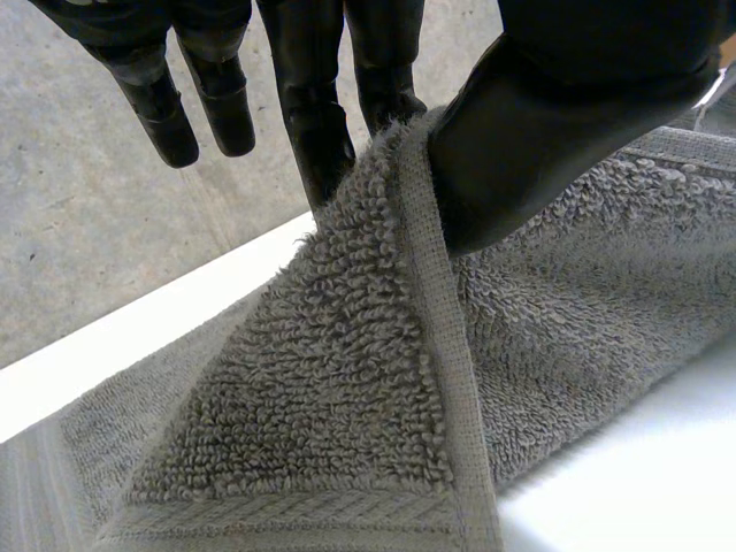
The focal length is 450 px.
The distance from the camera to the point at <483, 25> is 36in.
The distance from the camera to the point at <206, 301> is 20in.
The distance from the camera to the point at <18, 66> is 19in.
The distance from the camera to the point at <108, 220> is 22in.
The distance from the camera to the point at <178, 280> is 24in.
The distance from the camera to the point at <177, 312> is 20in.
